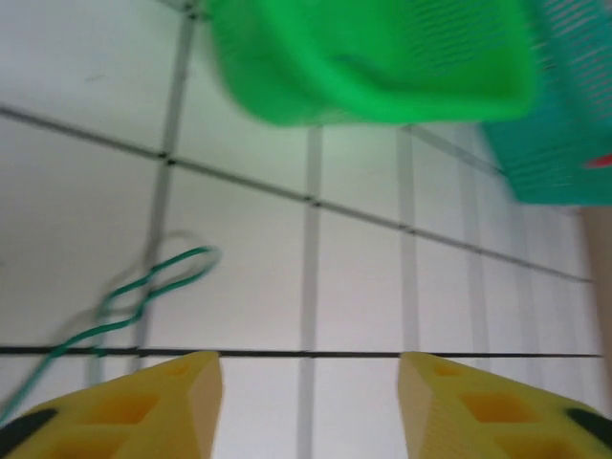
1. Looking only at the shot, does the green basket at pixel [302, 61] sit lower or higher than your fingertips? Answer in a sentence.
In the shot, the green basket at pixel [302, 61] appears higher than the fingertips.
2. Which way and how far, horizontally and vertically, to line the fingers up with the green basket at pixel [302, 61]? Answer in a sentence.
Move 0.3 centimeters to the left and 6.6 centimeters up to align with the green basket at pixel [302, 61].
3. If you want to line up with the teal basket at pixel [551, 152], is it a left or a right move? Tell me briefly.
Confirmed: right.
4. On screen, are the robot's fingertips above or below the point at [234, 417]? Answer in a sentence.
The robot's fingertips appear above the point at [234, 417] in the shot.
